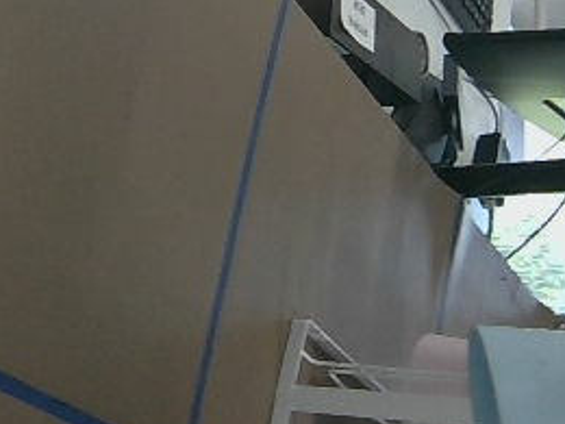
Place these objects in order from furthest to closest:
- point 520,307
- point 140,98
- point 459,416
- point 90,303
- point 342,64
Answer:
point 520,307 → point 342,64 → point 459,416 → point 140,98 → point 90,303

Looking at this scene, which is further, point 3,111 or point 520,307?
point 520,307

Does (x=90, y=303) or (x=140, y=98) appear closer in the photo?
(x=90, y=303)

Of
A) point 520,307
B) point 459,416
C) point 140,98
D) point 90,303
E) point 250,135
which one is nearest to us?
point 90,303

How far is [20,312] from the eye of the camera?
0.569 m

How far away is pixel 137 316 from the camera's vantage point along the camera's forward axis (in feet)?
2.178

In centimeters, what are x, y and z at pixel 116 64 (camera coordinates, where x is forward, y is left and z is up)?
(65.0, 10.8, 9.6)

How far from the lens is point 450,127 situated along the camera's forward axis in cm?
132.3

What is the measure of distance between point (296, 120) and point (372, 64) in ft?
0.841

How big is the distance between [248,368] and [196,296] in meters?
0.088

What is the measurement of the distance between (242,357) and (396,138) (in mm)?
353

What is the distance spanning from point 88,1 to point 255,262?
0.261 metres

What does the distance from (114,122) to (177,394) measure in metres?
0.192

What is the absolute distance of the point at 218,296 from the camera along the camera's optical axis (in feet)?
2.457

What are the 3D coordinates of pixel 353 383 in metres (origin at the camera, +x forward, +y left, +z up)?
(0.914, -0.059, -0.148)

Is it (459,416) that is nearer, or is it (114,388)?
(114,388)

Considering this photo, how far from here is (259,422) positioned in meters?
0.790

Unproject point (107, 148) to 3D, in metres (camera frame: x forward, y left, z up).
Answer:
(0.640, 0.112, 0.040)

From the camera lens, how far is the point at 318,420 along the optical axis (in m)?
0.866

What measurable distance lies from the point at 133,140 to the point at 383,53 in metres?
0.509

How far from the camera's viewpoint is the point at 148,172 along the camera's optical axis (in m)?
0.679

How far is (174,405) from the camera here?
697 millimetres

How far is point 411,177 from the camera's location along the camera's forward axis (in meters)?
1.066
